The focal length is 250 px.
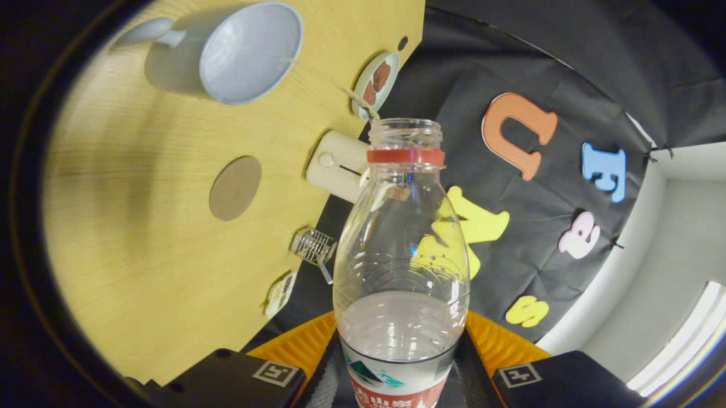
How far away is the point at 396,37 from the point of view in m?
0.482

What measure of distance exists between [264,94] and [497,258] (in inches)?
38.96

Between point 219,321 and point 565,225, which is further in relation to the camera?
point 565,225

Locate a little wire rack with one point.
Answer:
(316, 244)

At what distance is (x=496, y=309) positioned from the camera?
3.003ft

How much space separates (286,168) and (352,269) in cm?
37.3

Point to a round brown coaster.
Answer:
(234, 188)

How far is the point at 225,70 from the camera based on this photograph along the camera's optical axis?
115 millimetres

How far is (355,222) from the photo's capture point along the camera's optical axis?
100mm

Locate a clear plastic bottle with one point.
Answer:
[400, 250]

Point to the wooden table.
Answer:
[138,250]

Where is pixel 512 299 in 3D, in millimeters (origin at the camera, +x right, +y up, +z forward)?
(671, -505, 900)

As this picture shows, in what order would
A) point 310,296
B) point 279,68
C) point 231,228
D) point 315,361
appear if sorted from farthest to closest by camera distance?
point 310,296 > point 231,228 > point 279,68 > point 315,361

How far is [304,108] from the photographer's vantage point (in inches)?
14.61

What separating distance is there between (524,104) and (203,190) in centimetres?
99.2

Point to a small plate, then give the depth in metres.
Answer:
[375, 83], 0.530 metres

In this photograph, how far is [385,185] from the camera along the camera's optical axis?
0.315 feet

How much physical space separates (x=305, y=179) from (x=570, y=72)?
1143mm

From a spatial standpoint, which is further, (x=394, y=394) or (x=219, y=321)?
(x=219, y=321)

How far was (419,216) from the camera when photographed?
0.090m

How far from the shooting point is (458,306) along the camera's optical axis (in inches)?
3.48

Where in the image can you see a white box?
(337, 164)

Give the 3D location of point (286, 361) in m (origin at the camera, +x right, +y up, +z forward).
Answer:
(-0.036, -0.075, 0.080)
